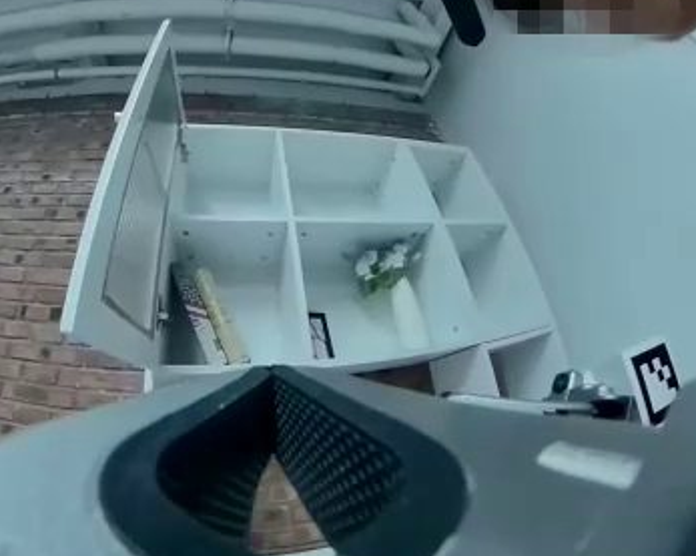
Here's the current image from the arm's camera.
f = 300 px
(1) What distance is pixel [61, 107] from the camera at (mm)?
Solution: 819
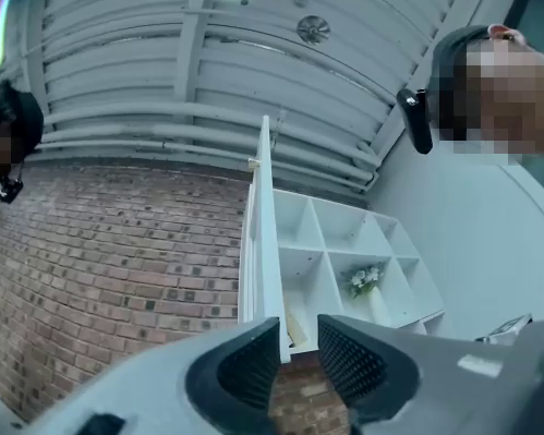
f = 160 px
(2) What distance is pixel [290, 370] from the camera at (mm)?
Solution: 483
